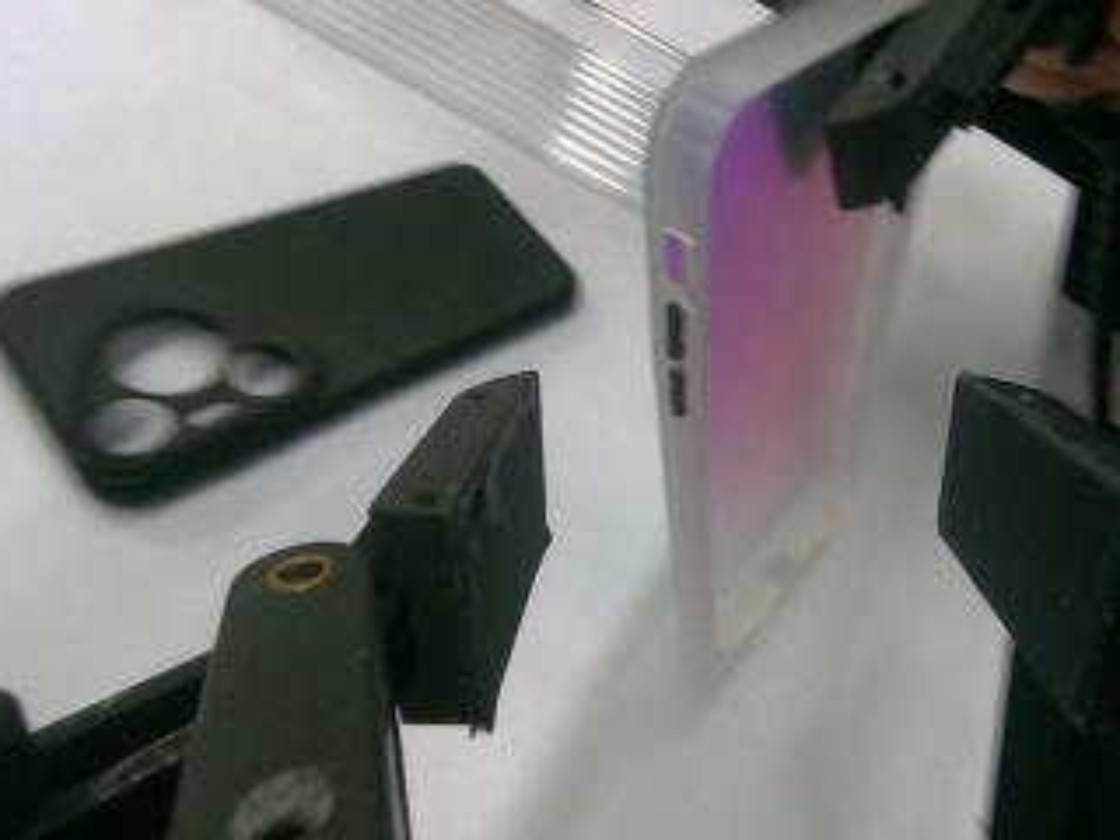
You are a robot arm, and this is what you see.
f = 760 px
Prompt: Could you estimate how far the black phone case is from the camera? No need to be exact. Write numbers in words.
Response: Twenty-five centimetres.

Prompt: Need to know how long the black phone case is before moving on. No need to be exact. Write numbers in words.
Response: Sixteen centimetres.

